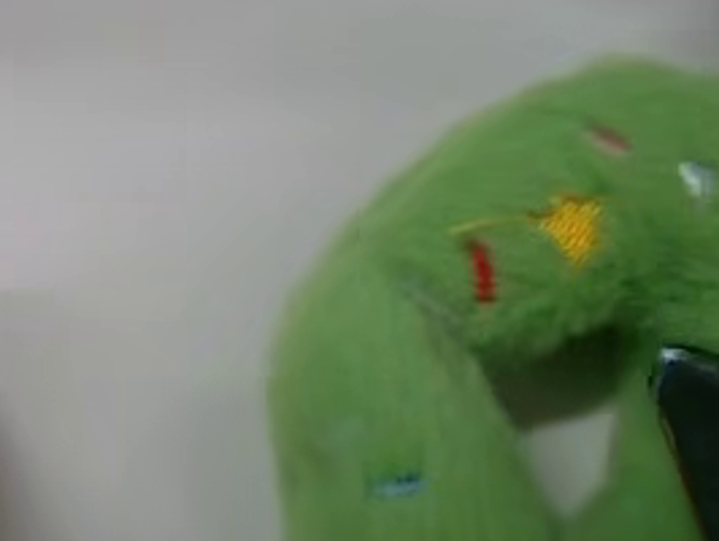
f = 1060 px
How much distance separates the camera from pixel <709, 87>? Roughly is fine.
About 11 centimeters from the camera.
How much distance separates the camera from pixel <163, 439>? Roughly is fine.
About 10 centimeters from the camera.
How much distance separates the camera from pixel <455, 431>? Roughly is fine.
About 9 centimeters from the camera.
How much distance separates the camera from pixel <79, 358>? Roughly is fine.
About 10 centimeters from the camera.
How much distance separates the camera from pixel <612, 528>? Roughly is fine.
About 10 centimeters from the camera.
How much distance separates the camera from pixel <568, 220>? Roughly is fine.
About 10 centimeters from the camera.
